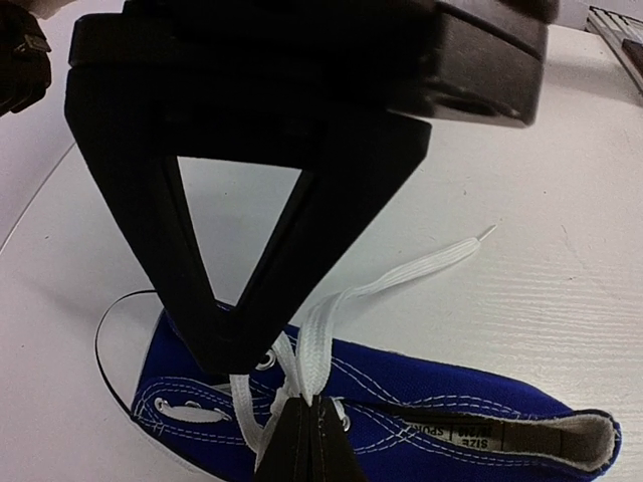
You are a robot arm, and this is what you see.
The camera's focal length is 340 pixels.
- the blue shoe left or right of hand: right
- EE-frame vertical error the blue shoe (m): 0.023 down
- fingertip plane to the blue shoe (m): 0.008
